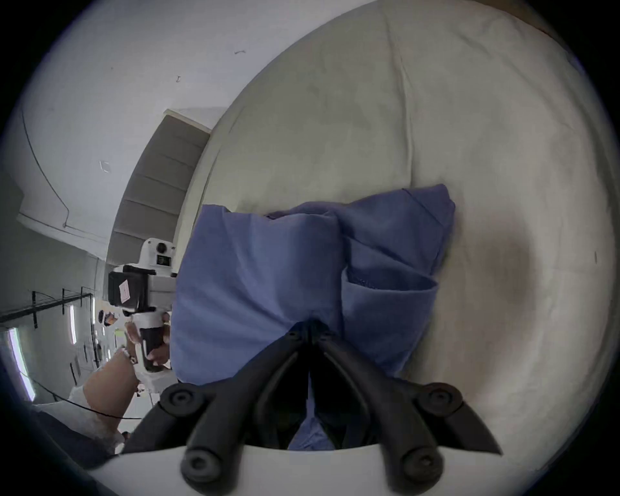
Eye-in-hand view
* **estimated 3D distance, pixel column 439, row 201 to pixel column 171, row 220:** 1058 mm
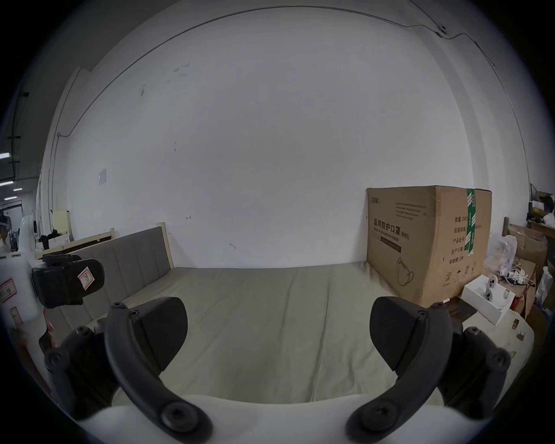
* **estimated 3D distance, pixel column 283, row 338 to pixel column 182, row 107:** 1632 mm
